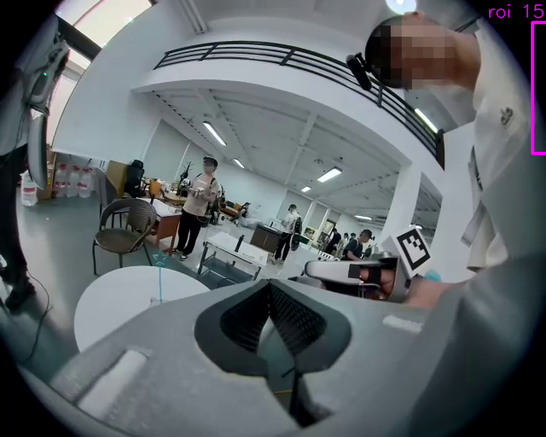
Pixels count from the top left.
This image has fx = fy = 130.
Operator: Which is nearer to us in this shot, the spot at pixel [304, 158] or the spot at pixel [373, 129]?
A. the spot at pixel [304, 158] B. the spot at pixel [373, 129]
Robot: B
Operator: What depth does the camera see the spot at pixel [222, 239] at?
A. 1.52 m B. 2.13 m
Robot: A
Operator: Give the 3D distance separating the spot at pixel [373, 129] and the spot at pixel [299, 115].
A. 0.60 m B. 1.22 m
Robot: B
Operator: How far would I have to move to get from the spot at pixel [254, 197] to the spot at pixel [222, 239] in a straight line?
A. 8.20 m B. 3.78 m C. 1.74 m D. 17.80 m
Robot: B
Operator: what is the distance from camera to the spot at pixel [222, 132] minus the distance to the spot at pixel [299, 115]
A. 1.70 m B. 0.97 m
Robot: A
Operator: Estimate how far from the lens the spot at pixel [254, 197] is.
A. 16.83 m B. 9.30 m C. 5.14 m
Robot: C
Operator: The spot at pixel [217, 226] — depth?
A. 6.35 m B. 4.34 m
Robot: B
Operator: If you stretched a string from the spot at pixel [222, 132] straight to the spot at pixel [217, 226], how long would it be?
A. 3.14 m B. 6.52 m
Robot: A
